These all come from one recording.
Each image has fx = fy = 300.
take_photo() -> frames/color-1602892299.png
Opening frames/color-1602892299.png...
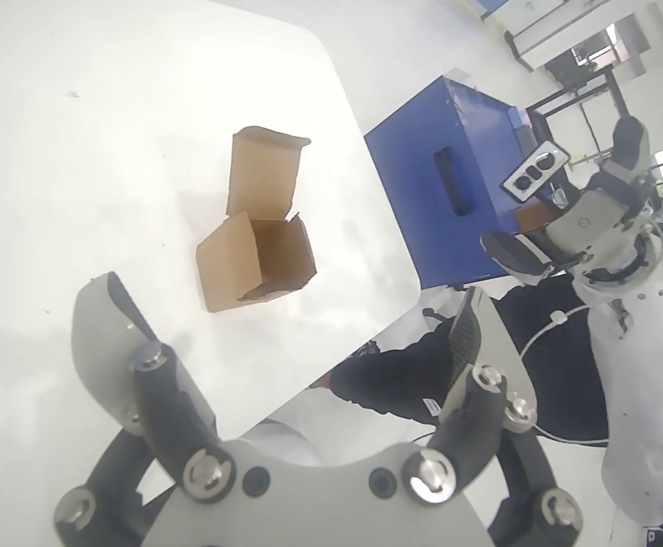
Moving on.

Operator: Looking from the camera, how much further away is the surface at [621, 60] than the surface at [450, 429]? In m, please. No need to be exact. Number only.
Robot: 4.47
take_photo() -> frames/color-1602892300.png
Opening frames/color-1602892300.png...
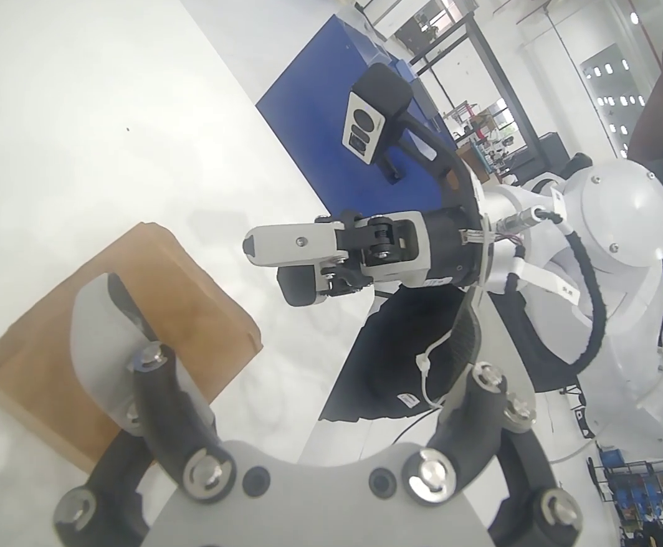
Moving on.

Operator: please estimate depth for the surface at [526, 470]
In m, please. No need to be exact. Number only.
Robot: 0.07
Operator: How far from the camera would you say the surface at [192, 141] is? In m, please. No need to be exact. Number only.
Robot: 0.33
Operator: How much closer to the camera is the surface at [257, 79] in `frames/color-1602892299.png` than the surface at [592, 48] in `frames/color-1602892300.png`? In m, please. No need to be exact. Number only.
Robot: 4.45
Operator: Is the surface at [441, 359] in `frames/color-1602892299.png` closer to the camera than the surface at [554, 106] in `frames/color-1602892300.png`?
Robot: yep
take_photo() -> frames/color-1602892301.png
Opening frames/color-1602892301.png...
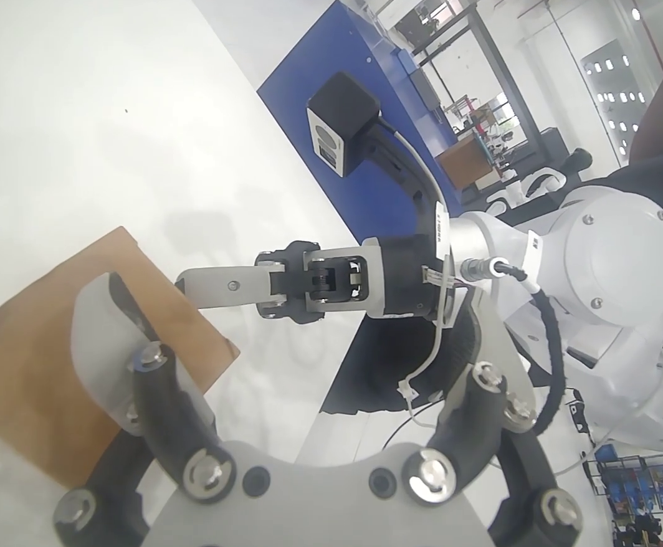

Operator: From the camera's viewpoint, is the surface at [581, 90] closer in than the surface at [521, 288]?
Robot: nope
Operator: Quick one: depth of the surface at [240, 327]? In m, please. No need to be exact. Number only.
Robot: 0.27
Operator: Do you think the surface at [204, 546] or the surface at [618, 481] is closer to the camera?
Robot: surface at [204, 546]
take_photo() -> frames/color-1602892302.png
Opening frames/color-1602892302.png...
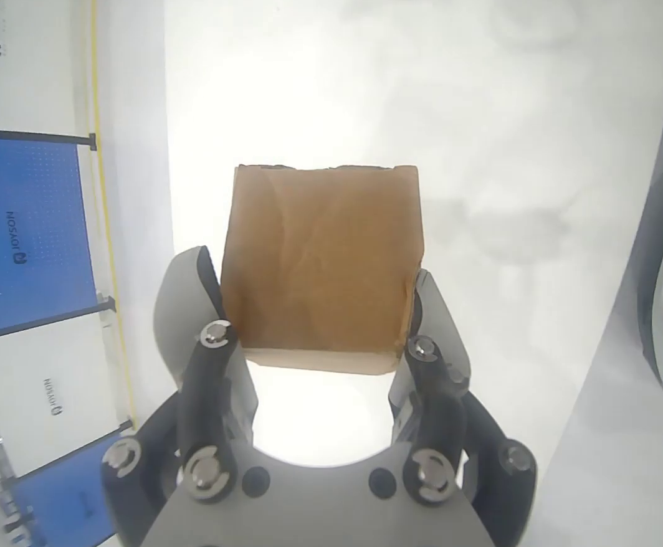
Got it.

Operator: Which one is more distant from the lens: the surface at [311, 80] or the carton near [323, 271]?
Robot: surface at [311, 80]
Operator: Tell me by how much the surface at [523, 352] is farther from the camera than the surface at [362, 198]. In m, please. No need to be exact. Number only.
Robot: 0.12
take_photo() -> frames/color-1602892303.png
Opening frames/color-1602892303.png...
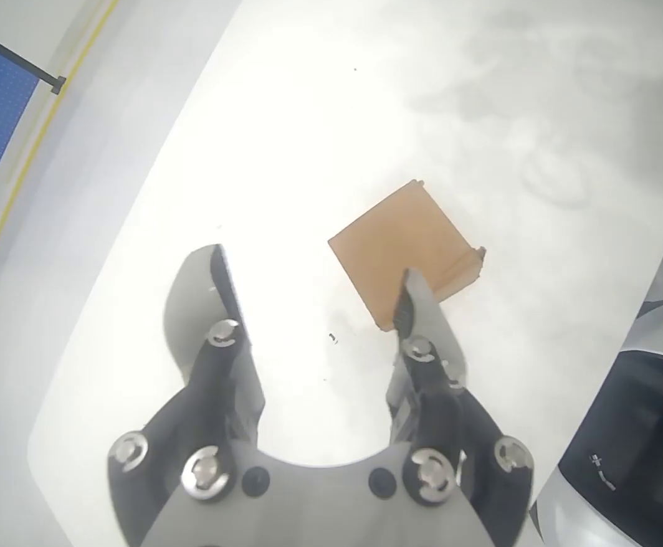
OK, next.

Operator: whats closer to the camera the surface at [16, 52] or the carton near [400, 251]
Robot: carton near [400, 251]
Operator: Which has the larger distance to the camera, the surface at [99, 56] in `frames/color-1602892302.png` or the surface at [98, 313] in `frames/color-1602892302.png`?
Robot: surface at [98, 313] in `frames/color-1602892302.png`
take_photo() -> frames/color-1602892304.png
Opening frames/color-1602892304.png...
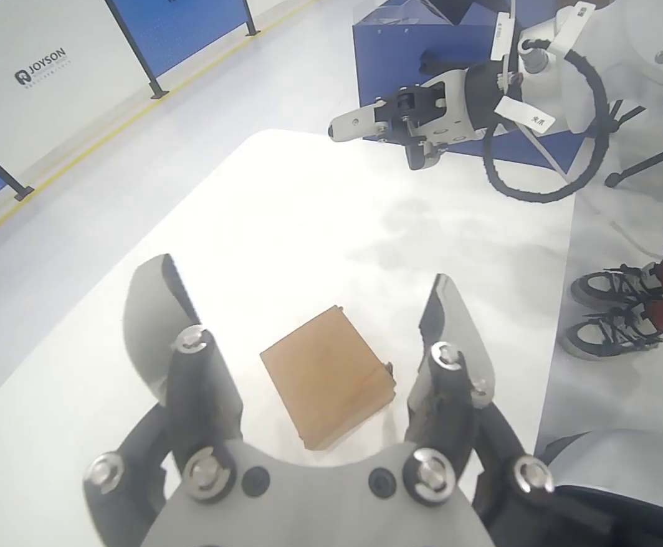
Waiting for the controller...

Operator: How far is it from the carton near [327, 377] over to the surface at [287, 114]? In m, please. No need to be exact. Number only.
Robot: 2.25
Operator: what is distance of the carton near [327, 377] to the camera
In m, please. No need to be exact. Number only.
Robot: 0.22
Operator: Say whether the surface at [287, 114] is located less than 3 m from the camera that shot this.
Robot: yep
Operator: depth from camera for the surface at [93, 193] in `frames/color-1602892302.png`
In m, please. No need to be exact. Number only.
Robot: 2.54
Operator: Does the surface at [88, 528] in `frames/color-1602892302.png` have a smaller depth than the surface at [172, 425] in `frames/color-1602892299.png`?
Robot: nope
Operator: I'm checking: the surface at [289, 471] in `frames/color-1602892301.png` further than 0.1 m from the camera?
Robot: nope
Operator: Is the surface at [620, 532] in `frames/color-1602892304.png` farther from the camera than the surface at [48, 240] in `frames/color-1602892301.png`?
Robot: yep
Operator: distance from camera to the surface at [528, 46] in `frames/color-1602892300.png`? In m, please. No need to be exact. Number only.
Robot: 5.35
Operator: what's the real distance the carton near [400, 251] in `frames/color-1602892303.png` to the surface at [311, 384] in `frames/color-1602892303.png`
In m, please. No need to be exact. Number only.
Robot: 0.17
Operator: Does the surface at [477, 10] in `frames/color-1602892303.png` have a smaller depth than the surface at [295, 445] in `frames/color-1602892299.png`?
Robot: yep
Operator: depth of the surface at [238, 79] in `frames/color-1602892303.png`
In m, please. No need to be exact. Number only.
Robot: 0.42
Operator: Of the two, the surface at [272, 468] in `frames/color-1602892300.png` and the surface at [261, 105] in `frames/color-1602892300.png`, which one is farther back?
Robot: surface at [261, 105] in `frames/color-1602892300.png`
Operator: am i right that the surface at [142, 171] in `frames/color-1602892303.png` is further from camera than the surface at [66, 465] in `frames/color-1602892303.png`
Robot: yep
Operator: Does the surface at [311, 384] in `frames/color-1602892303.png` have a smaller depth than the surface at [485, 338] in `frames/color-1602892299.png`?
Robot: nope
